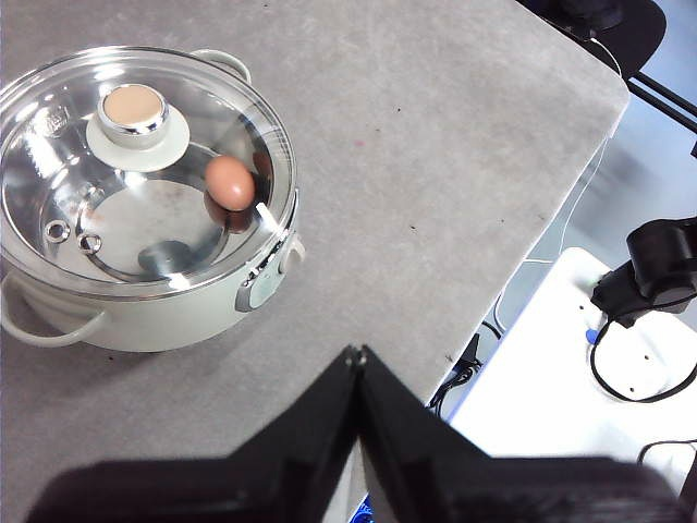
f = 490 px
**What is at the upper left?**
It is a pale pot with a clear lid.

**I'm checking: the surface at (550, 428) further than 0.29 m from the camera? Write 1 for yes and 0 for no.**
1

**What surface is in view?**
A grey tabletop

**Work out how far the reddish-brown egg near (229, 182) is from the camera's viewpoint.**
0.453 m

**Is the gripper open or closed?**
The gripper looks closed.

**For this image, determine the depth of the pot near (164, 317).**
0.360 m

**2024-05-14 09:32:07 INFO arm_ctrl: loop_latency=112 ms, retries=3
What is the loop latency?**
The loop latency is 112 ms.

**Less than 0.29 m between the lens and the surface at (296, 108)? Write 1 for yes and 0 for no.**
0

